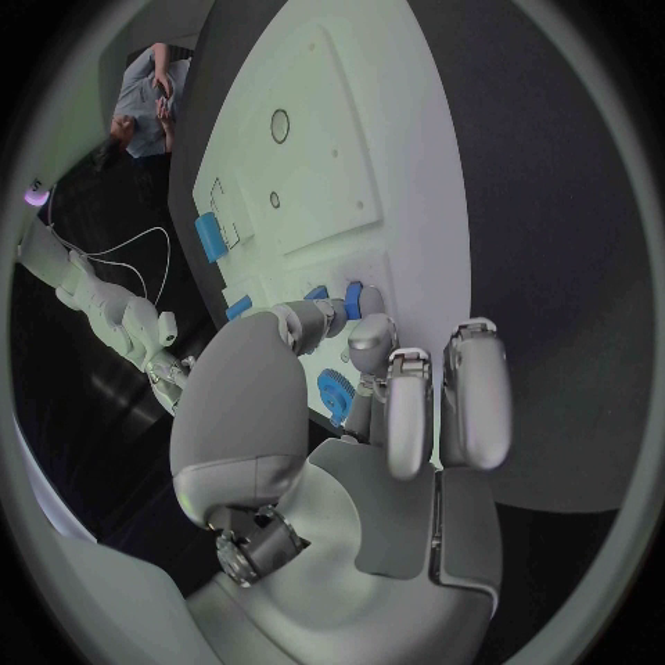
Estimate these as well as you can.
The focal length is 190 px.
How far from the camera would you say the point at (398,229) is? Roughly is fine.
Approximately 11cm
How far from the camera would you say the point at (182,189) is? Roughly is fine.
Approximately 29cm
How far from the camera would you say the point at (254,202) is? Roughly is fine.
Approximately 17cm
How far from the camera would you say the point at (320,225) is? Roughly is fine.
Approximately 13cm
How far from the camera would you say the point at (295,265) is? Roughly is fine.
Approximately 18cm
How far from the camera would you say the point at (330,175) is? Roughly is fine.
Approximately 11cm
